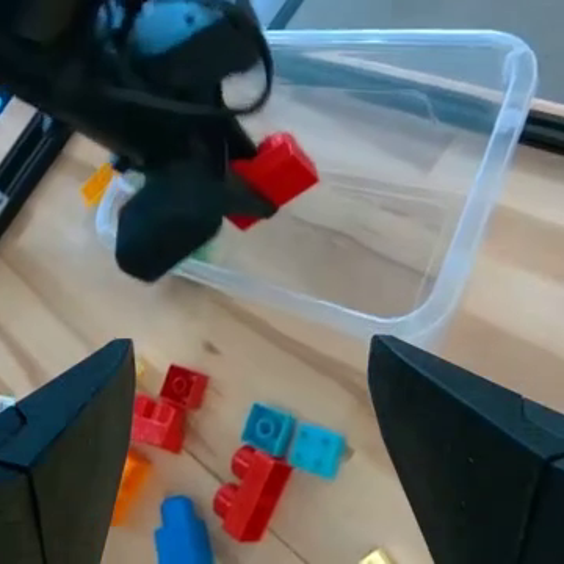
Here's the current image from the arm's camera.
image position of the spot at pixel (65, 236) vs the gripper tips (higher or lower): higher
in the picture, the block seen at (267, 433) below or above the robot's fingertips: below
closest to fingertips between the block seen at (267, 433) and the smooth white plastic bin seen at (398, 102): the block
